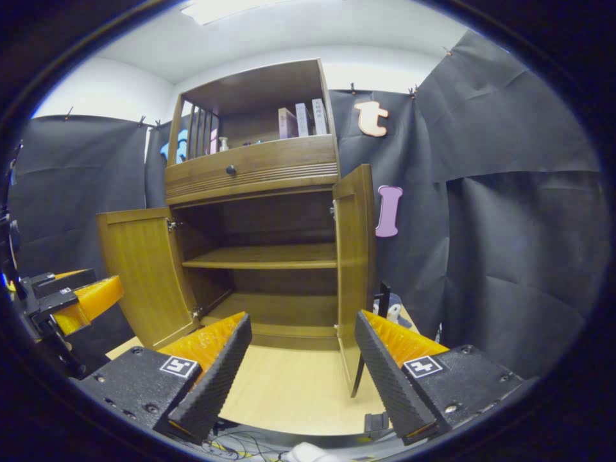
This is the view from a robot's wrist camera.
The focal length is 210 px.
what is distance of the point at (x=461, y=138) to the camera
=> It's roughly 64.5 centimetres from the lens.
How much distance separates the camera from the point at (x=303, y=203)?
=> 91.1 centimetres.
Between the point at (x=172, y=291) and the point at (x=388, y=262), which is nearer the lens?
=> The point at (x=172, y=291) sits closer.
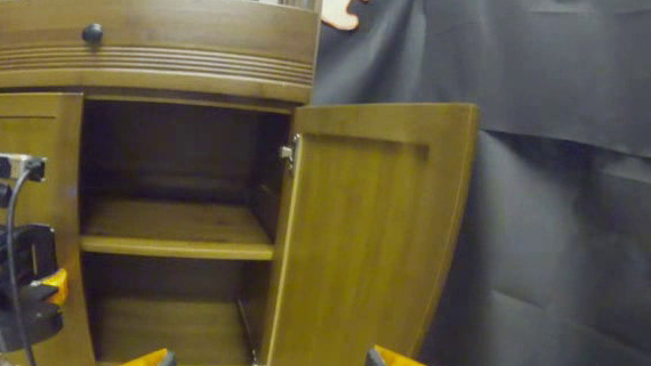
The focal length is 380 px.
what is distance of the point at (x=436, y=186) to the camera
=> It's roughly 25.7 centimetres from the lens.
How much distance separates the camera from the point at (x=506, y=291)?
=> 81.3 centimetres.
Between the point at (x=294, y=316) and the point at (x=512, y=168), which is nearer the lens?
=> The point at (x=294, y=316) sits closer.
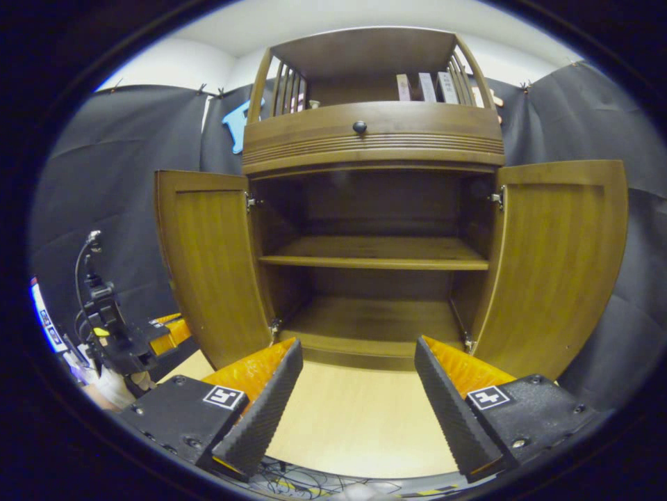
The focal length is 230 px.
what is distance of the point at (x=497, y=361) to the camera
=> It's roughly 29.9 centimetres from the lens.
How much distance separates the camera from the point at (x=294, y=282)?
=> 78.6 centimetres.
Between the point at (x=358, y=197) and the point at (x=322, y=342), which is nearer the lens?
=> The point at (x=322, y=342) sits closer.
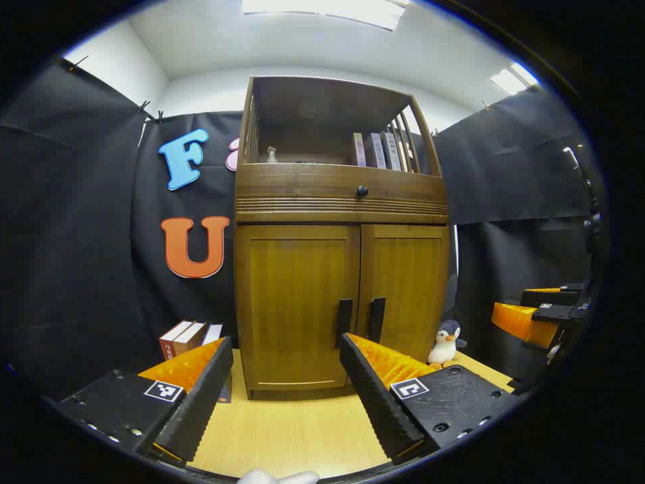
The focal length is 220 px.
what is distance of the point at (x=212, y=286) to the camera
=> It's roughly 84.4 centimetres from the lens.
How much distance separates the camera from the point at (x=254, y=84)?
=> 49.3 centimetres.
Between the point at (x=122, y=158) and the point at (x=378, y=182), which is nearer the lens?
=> The point at (x=378, y=182) sits closer.
